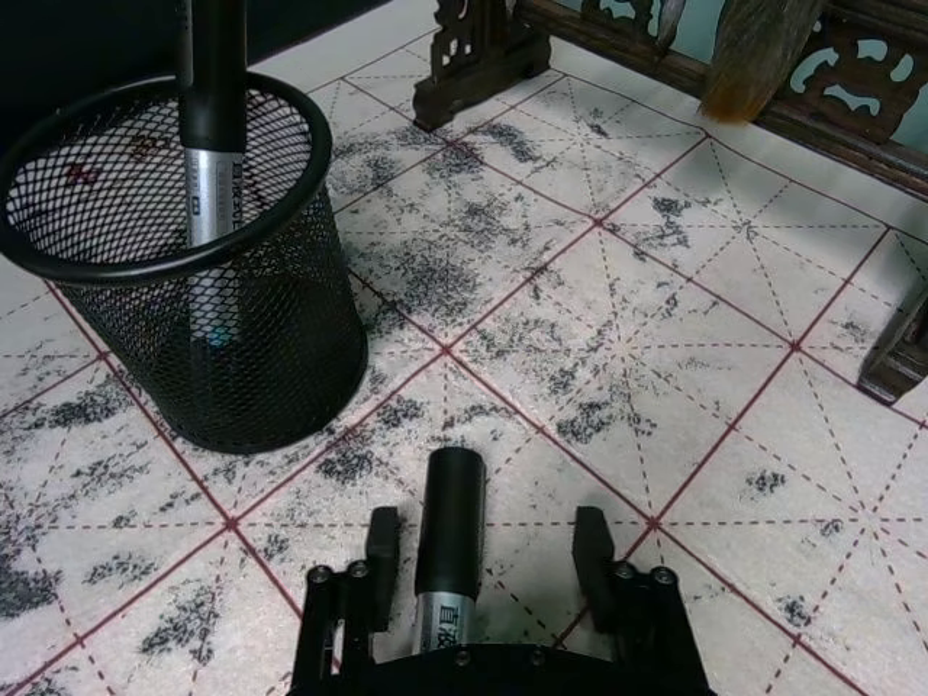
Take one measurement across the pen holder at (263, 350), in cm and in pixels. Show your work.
Physical size ≈ 12.1 cm
Edge pixels: (146, 82), (209, 448)
Size in the image = sqrt((209 - 146)^2 + (448 - 82)^2) = 371 px
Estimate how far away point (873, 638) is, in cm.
16.6
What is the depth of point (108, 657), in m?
0.165
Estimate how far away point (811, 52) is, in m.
0.207
